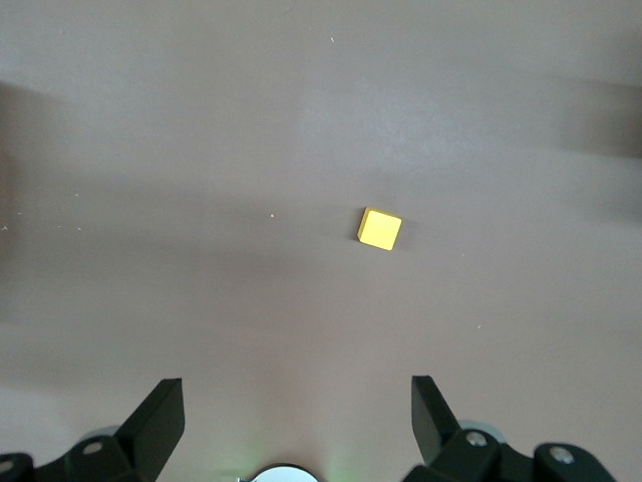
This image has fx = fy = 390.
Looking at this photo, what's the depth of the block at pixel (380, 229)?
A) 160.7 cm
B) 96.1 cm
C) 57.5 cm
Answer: C) 57.5 cm
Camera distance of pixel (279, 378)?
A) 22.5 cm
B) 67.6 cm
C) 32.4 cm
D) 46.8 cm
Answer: B) 67.6 cm
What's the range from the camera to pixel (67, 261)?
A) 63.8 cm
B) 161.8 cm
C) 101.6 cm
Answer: A) 63.8 cm
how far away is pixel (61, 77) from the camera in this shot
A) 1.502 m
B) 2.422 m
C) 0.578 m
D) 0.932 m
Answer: C) 0.578 m
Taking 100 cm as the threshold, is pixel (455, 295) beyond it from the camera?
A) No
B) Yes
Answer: A) No
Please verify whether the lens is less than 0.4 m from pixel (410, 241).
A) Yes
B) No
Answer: B) No
